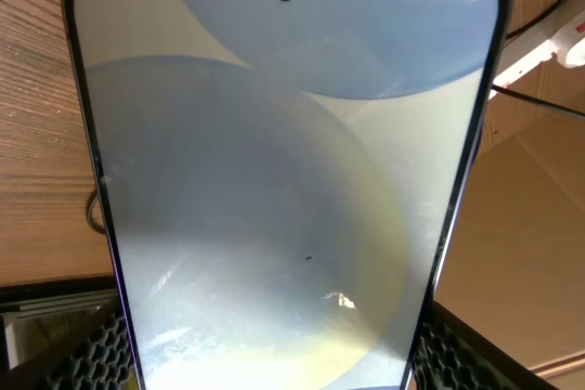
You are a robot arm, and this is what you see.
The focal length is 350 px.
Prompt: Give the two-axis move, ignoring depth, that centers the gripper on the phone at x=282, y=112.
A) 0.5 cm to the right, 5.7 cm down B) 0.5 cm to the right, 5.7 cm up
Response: B

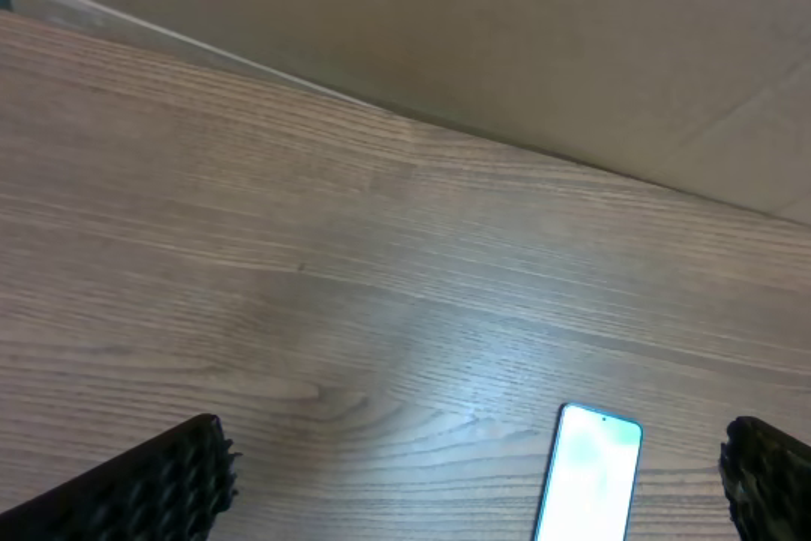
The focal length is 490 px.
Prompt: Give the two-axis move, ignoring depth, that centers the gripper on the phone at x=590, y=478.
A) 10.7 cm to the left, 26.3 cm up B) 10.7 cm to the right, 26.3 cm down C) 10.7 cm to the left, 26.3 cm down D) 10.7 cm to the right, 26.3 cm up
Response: B

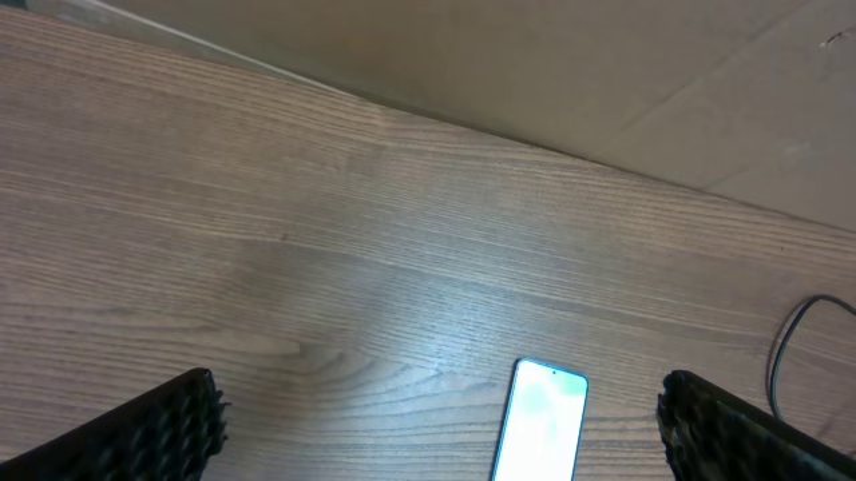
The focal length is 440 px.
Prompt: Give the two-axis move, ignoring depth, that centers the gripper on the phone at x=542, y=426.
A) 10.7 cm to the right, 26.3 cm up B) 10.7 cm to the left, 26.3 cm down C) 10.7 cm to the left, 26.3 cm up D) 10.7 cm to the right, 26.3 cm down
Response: D

